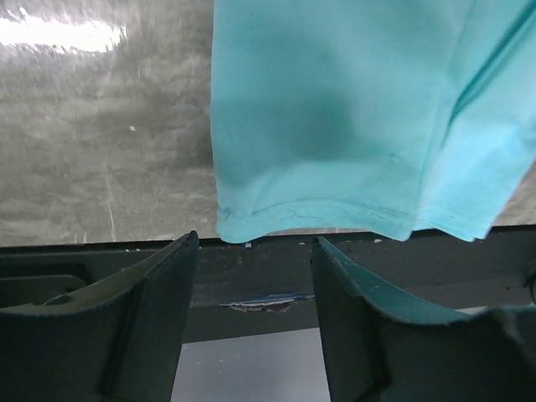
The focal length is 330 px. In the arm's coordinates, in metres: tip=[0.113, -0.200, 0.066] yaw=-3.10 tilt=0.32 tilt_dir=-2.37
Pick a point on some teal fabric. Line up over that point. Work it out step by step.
Teal fabric: pixel (380, 116)
Spot straight below the gripper: (237, 184)
Offset right in the image ≈ 0.079 m
Offset up in the image ≈ 0.034 m
Image right, in the arm's axes = (cos(yaw), sin(yaw)) = (cos(-3.10), sin(-3.10)) = (-0.999, -0.042)
Image up, in the arm's axes = (-sin(yaw), cos(yaw)) = (0.042, -0.999)
Move = offset right × image right + offset up × image up = 0.079 × (-0.999, -0.042) + 0.034 × (0.042, -0.999) = (-0.077, -0.037) m
Goal = tip + move = (0.113, -0.200) + (-0.077, -0.037) = (0.036, -0.237) m
Distance to move = √((-0.077)² + (-0.037)²) = 0.085 m
Lined up already (within 0.02 m)? 0.085 ≥ 0.02, so no
